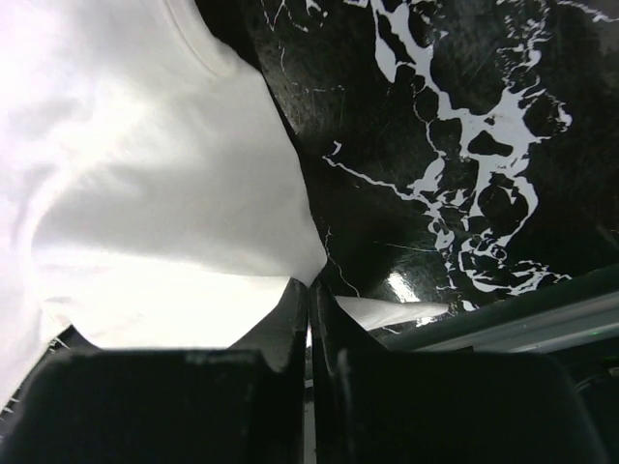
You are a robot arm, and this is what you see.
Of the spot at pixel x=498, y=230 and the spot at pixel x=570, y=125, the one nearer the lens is the spot at pixel x=570, y=125.
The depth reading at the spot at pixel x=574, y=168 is 0.16 m.
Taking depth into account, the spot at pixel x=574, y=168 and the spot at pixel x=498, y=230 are 0.04 m apart.
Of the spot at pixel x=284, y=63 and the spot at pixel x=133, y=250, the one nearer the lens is the spot at pixel x=284, y=63.
